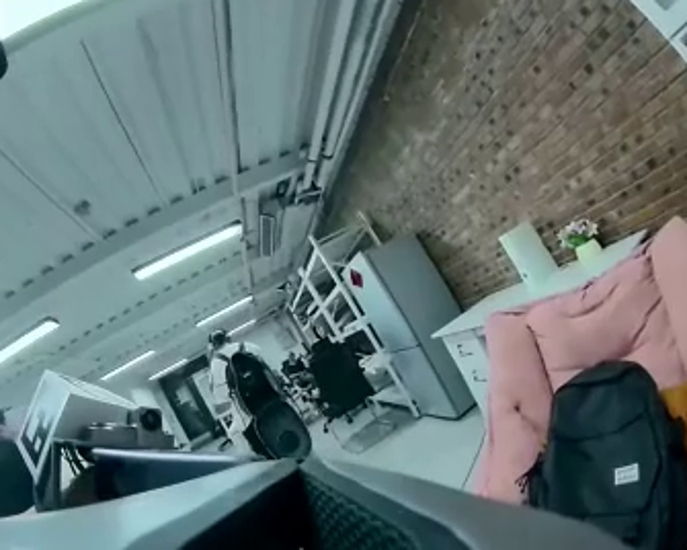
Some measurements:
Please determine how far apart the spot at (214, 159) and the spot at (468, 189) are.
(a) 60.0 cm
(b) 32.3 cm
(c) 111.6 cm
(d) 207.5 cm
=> d
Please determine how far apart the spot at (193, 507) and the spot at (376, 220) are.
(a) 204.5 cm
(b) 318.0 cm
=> b
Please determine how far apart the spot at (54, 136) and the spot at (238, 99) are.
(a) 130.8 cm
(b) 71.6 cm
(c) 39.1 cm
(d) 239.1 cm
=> a
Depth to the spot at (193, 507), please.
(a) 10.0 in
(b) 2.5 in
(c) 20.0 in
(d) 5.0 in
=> b
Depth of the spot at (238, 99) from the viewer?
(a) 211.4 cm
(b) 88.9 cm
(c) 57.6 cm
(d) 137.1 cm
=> a
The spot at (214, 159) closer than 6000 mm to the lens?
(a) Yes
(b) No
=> a
